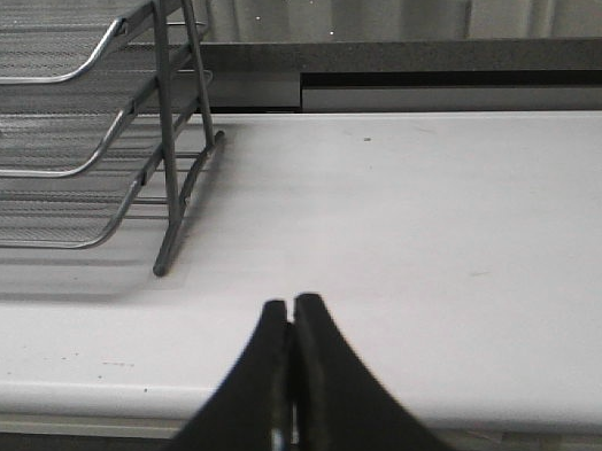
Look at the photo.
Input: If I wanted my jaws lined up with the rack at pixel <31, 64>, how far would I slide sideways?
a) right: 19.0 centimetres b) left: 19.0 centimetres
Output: b
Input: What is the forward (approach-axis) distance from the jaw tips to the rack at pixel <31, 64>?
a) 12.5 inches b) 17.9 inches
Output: a
